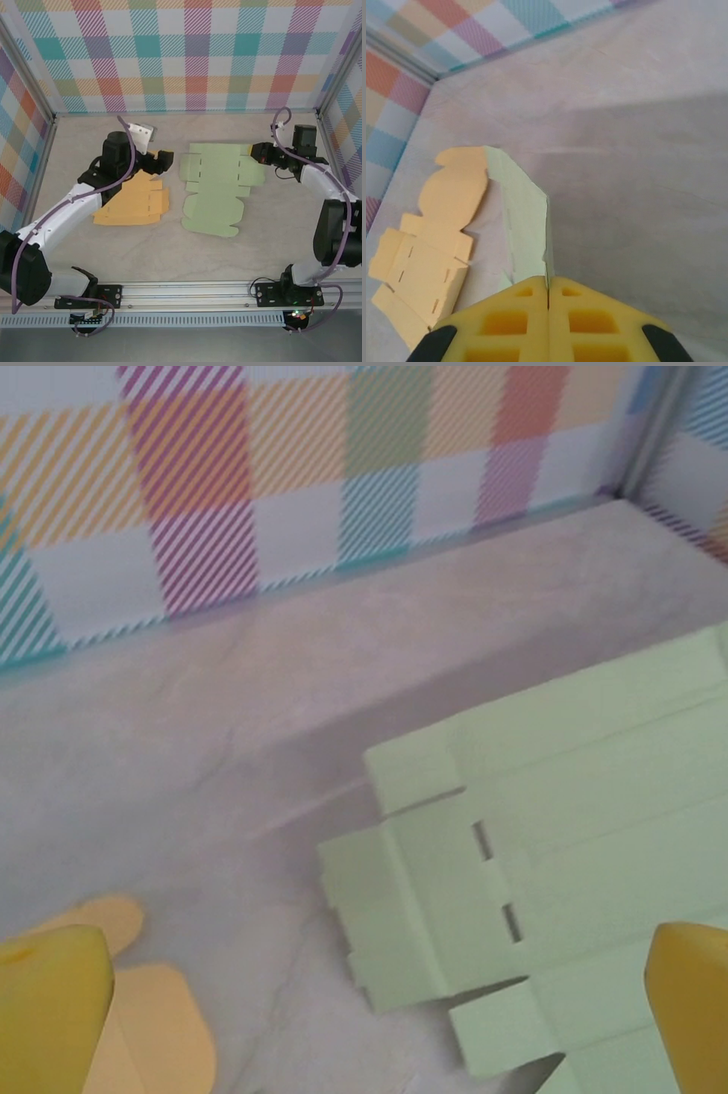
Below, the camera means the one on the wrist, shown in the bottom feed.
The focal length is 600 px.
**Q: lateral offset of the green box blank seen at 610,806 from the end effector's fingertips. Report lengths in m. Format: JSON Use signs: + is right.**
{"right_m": 0.117}

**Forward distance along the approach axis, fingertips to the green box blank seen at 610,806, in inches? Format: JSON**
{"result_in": 7.1}

